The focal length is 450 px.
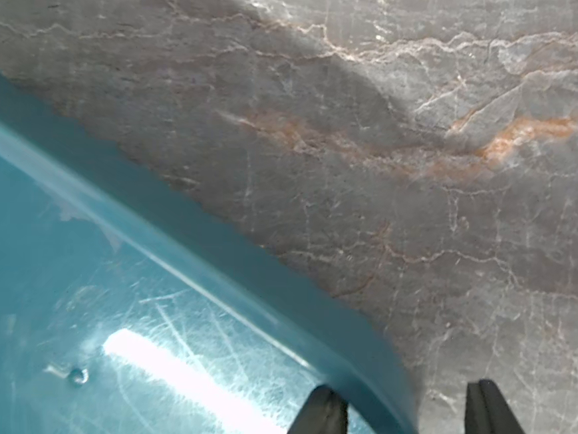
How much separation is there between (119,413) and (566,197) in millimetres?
166

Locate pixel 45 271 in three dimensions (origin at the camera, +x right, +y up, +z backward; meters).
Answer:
(-0.080, -0.016, -0.185)

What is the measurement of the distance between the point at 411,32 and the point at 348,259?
2.99 inches

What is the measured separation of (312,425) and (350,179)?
0.08m

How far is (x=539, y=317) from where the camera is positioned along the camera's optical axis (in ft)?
0.45

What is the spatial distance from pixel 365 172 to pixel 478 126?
0.04 metres

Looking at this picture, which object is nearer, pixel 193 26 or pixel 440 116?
pixel 440 116

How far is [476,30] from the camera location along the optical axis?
136 mm

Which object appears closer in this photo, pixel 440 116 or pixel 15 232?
pixel 440 116

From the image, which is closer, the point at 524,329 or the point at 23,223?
the point at 524,329

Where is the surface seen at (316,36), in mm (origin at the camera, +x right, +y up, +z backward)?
(10, 59, -154)

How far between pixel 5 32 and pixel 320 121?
12.2 cm

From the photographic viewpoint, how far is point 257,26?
0.526ft

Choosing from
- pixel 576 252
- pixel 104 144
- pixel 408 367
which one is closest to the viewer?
pixel 576 252

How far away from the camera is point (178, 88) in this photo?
0.562 ft

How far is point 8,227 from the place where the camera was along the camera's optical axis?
7.41 inches

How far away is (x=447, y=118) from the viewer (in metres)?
0.14

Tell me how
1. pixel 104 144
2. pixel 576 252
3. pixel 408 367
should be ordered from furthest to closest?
pixel 104 144 > pixel 408 367 > pixel 576 252

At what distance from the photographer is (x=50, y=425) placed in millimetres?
187

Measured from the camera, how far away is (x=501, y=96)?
0.14m

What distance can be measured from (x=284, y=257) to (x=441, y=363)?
63mm

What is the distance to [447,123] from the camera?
0.465ft

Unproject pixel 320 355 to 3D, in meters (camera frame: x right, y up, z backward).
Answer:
(0.007, -0.025, -0.092)
